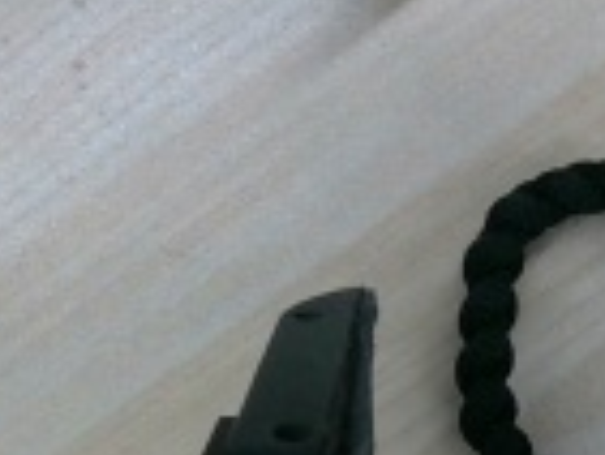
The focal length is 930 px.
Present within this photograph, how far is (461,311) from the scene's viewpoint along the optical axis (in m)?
0.134

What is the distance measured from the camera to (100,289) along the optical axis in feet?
0.484

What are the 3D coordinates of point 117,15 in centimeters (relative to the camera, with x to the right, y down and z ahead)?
(-2.6, -3.1, 14.4)

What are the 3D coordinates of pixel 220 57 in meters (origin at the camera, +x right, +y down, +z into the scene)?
(-0.011, -0.025, 0.142)

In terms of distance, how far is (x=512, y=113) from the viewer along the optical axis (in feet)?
0.448

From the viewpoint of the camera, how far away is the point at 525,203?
130mm

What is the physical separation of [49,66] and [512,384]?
0.084 m

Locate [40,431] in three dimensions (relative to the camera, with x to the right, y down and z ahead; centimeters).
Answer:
(-4.0, 3.2, 15.1)

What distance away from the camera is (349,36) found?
0.457 feet

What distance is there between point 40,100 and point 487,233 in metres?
0.069

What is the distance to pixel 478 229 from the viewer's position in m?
0.138

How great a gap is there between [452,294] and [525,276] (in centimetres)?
1.1

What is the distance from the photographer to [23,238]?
149 millimetres

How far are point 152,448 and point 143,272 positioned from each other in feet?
0.091

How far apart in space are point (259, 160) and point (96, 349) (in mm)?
39

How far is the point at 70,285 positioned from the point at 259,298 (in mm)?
29

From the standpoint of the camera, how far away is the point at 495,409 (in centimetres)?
13.4

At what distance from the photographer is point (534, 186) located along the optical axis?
131 millimetres
